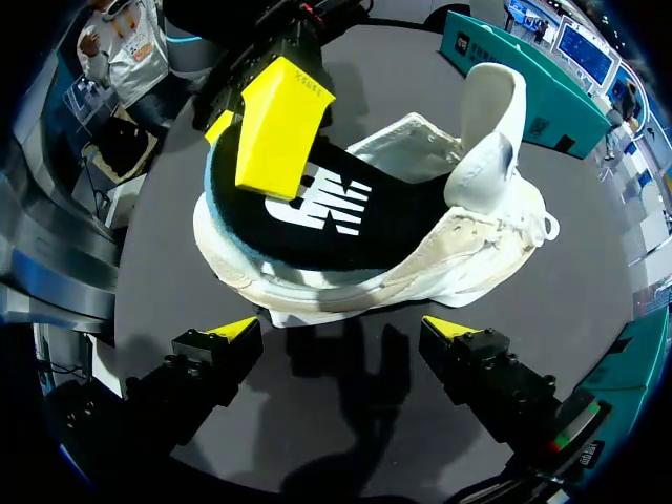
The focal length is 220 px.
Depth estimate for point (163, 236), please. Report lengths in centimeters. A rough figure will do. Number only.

21

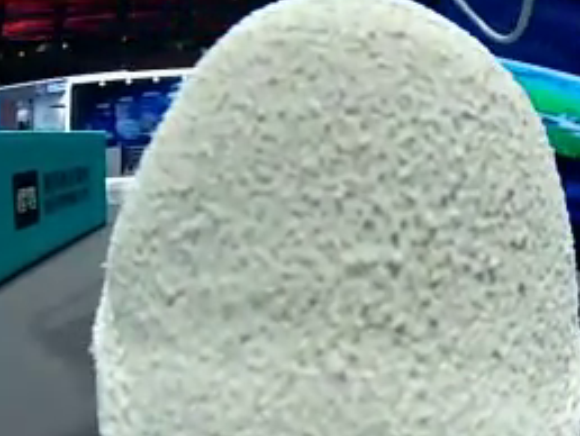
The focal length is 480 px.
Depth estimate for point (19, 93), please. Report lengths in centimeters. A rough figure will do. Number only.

491

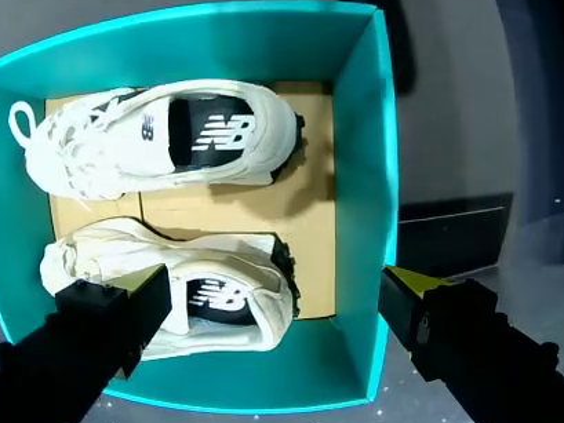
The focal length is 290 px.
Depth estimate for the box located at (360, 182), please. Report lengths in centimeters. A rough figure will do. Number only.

22

